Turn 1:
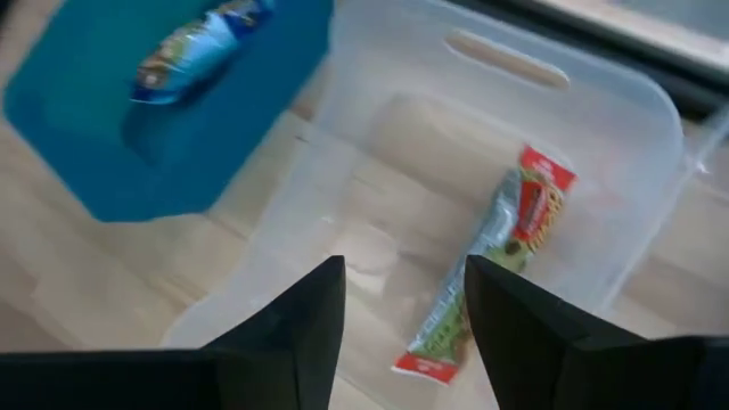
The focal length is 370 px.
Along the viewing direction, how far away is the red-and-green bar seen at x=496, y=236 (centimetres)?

18.3

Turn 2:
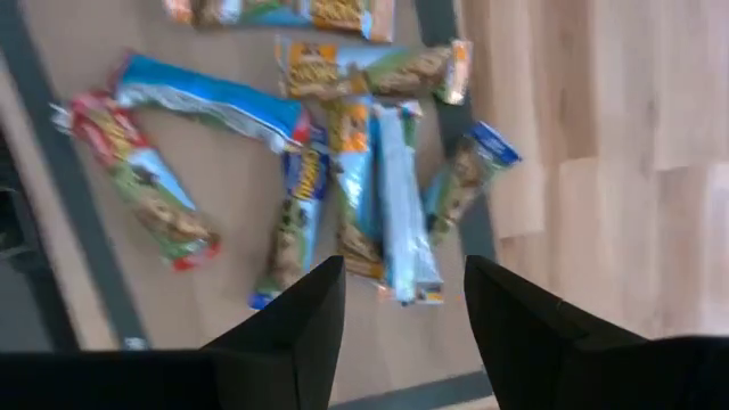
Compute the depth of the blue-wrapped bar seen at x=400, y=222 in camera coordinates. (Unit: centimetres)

23.0

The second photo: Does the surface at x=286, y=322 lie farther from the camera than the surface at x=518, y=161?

No.

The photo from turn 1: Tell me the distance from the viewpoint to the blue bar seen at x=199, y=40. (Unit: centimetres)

23.5

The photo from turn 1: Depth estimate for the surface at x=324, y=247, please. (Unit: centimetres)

23.1

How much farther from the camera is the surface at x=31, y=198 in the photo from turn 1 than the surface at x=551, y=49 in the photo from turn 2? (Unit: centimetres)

4.7

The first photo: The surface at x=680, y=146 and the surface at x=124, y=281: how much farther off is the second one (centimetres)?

8.1

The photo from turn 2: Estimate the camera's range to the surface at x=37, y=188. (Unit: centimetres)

25.7

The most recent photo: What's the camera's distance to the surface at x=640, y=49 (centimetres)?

25.1

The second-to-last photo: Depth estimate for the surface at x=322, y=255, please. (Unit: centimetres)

23.0

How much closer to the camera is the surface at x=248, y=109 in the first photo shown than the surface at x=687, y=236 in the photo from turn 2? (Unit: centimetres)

6.4

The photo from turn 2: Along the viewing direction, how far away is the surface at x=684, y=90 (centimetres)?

25.8

